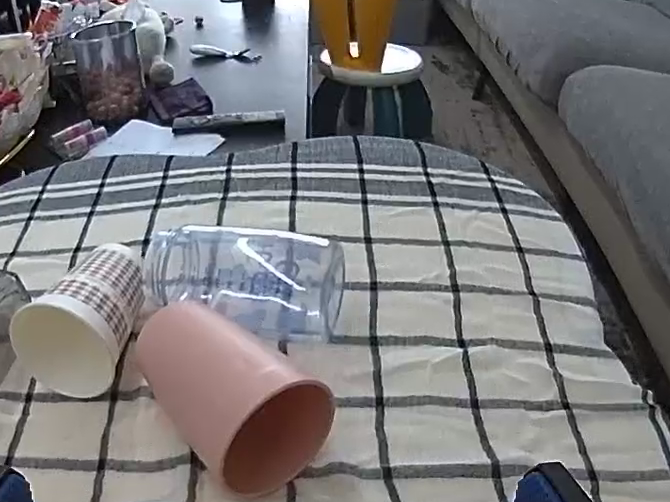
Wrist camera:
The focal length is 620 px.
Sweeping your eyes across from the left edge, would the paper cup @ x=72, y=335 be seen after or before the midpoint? before
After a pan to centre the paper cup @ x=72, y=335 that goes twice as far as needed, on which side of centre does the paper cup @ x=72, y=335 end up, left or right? right
